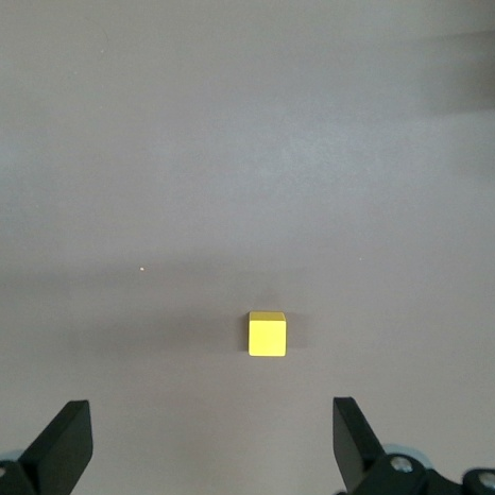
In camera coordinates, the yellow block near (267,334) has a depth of 541 mm.
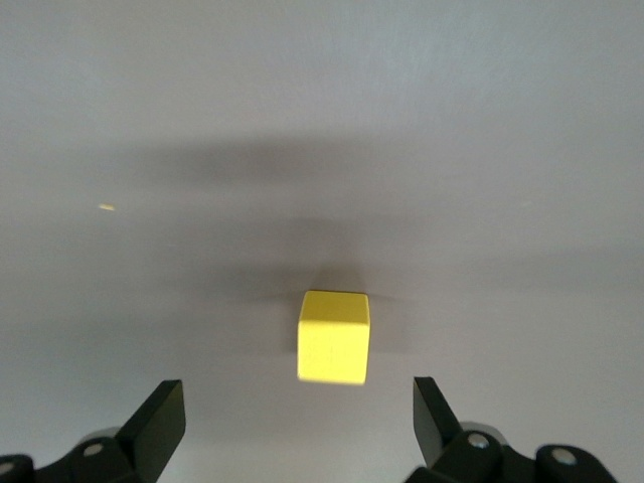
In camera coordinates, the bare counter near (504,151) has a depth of 264 mm.
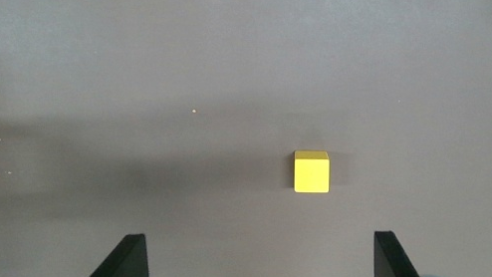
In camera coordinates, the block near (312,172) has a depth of 540 mm.
